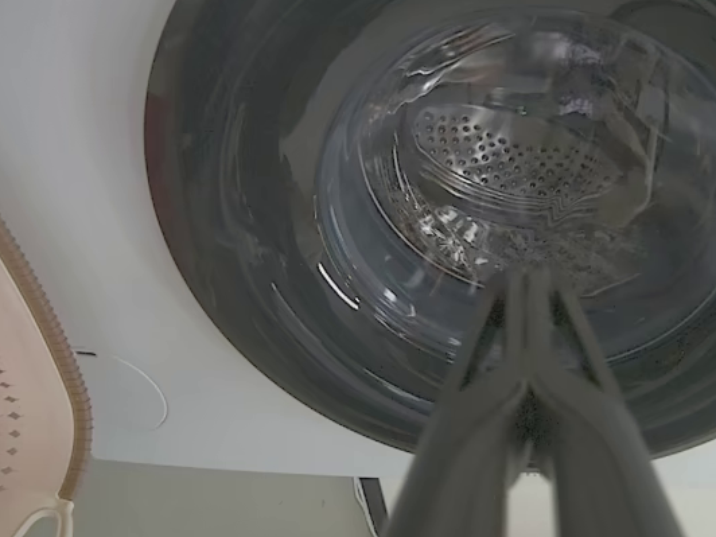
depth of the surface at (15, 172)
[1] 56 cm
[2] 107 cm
[1] 56 cm
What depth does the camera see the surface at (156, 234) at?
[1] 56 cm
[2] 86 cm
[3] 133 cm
[1] 56 cm
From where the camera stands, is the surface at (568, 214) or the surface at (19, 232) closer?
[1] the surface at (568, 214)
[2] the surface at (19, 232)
[1] the surface at (568, 214)
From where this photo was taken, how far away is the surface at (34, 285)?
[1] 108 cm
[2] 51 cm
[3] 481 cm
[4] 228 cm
[2] 51 cm
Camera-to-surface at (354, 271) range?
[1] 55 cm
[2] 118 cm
[1] 55 cm
